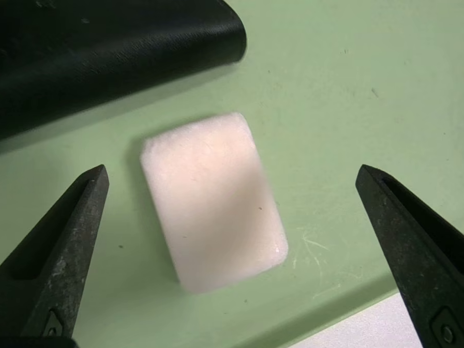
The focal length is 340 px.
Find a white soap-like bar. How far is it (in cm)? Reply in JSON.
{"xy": [213, 202], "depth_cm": 16.9}
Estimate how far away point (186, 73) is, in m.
0.185
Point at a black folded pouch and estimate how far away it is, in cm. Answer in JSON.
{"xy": [55, 67], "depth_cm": 16.1}
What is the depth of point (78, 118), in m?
0.193
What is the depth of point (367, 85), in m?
0.213
